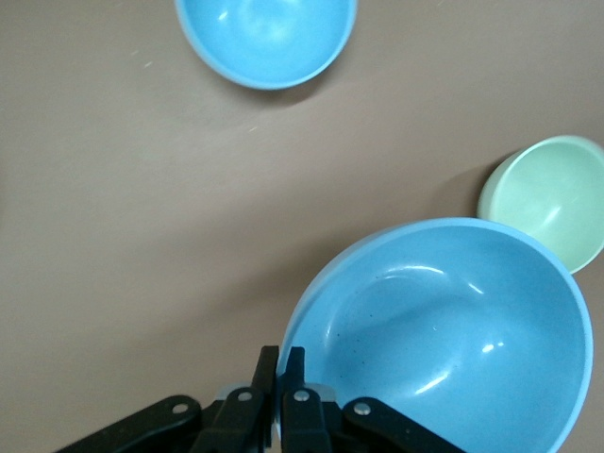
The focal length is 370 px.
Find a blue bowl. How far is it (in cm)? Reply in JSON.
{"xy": [267, 44], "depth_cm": 32.0}
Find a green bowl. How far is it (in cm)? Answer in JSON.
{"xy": [544, 192], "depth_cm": 37.9}
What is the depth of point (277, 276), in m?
0.36
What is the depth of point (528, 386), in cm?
16.6
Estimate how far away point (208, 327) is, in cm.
36.1
